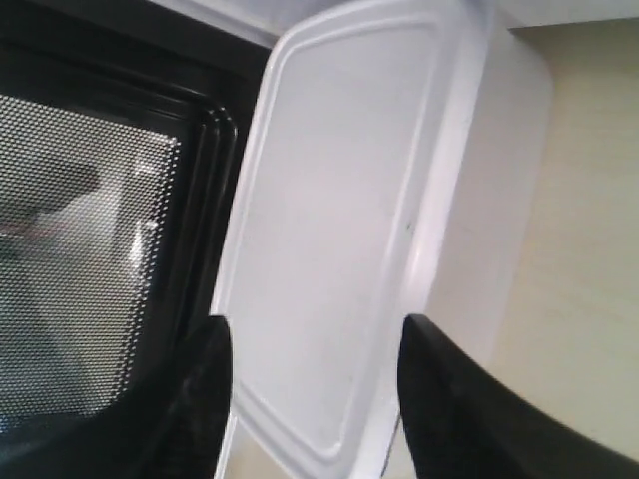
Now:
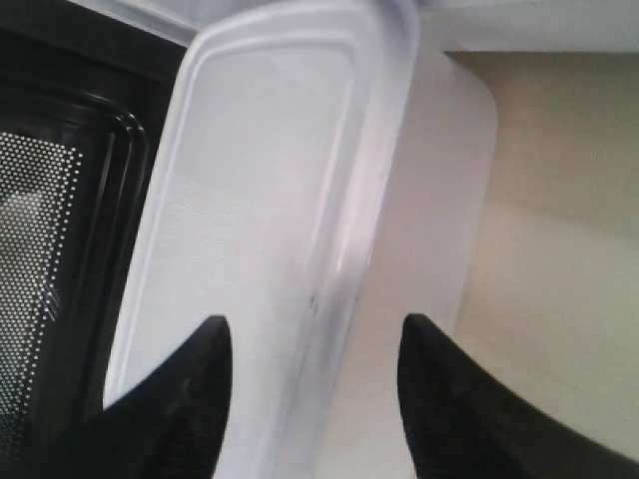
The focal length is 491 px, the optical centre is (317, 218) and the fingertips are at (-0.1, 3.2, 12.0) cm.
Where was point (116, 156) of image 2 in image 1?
[206, 145]
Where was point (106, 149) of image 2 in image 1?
[198, 138]
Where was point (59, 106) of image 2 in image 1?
[157, 99]
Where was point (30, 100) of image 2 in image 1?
[135, 93]
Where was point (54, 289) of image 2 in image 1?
[152, 280]
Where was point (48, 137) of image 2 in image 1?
[149, 127]
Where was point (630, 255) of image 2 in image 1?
out of view
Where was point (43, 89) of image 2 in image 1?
[146, 84]
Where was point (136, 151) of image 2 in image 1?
[224, 140]
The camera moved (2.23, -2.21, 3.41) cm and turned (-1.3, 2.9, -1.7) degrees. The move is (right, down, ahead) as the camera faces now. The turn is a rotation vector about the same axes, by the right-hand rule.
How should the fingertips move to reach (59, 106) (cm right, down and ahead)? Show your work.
In image 1: (157, 99)
Lens distortion: small
With the camera's turn undone = (157, 99) rotated by (1.3, -2.9, 1.7) degrees = (132, 80)
Disparity in x = 132 - 59 = 73 px
Pixels from centre = 132 - 317 = -185 px
Depth = (focal length · move right - pixels from centre · move ahead) / disparity = (491 · 2.23 - (-185) · 3.41) / 73 = (1094.93 - (-630.85)) / 73 = 1725.78 / 73 = 23.6 cm
Right of the camera = (x - centre x) · depth / focal length = (59 - 317) · 23.6 / 491 = -12.4 cm
Down from the camera = (y - centre y) · depth / focal length = (106 - 218) · 23.6 / 491 = -5.4 cm
Offset = (right, down, depth) - fingertips = (-12.4, -5.4, 23.6) - (-0.1, 3.2, 12.0) = (-12.3, -8.6, 11.6) cm
Would the fingertips close on that exact spot? no
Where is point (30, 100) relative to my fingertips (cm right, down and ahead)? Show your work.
In image 1: (135, 93)
Lens distortion: small
With the camera's turn undone = (135, 93) rotated by (1.3, -2.9, 1.7) degrees = (109, 73)
Disparity in x = 109 - 30 = 79 px
Pixels from centre = 109 - 317 = -208 px
Depth = (focal length · move right - pixels from centre · move ahead) / disparity = (491 · 2.23 - (-208) · 3.41) / 79 = (1094.93 - (-709.28)) / 79 = 1804.21 / 79 = 22.8 cm
Right of the camera = (x - centre x) · depth / focal length = (30 - 317) · 22.8 / 491 = -13.3 cm
Down from the camera = (y - centre y) · depth / focal length = (100 - 218) · 22.8 / 491 = -5.5 cm
Offset = (right, down, depth) - fingertips = (-13.3, -5.5, 22.8) - (-0.1, 3.2, 12.0) = (-13.2, -8.7, 10.8) cm
Would the fingertips close on that exact spot? no
